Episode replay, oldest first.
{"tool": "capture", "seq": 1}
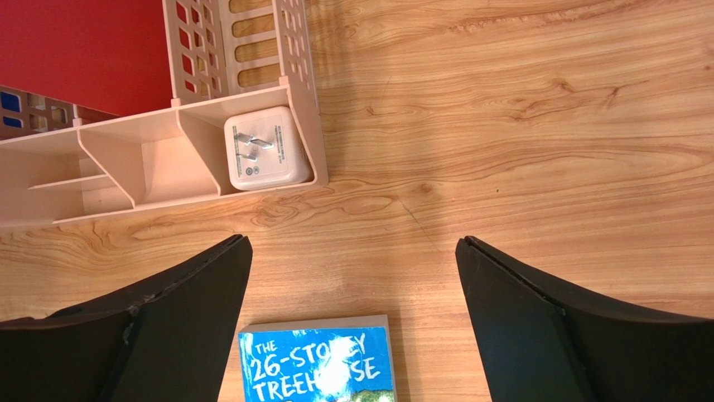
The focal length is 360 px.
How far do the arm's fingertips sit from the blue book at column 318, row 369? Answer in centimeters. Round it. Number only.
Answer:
19
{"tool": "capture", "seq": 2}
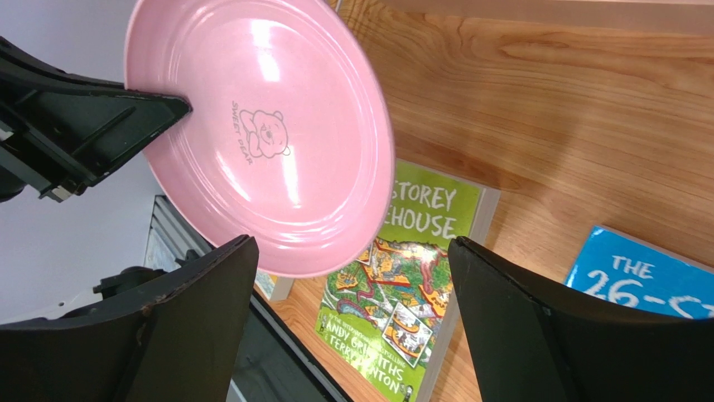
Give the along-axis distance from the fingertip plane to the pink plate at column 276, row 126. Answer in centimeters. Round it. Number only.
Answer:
10
